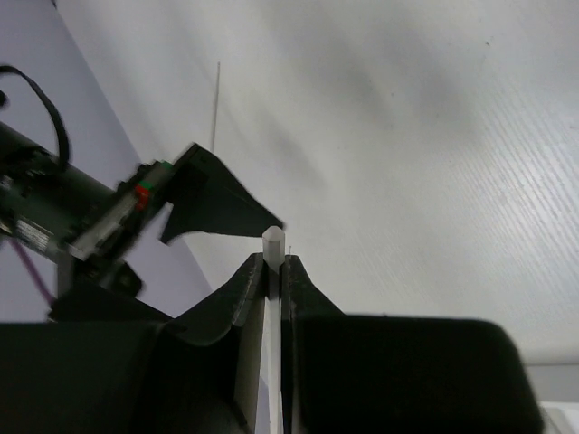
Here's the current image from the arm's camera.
**what is distance between pixel column 338, row 127 and the thin pale stick seen at column 273, row 241
A. 23 cm B. 14 cm C. 9 cm D. 5 cm**
A

**Depth reading at pixel column 493, row 87?
A. 11 cm B. 23 cm**
B

**Pixel column 343, row 35 or the thin pale stick seen at column 273, row 241, farther from camera?
A. the thin pale stick seen at column 273, row 241 B. pixel column 343, row 35**
B

**How far off is pixel column 493, row 87 from pixel column 446, row 244?
A. 60 cm B. 13 cm C. 28 cm D. 6 cm**
B

**Please report the distance between the lens and pixel column 338, row 127.
A. 33 cm B. 60 cm**
A

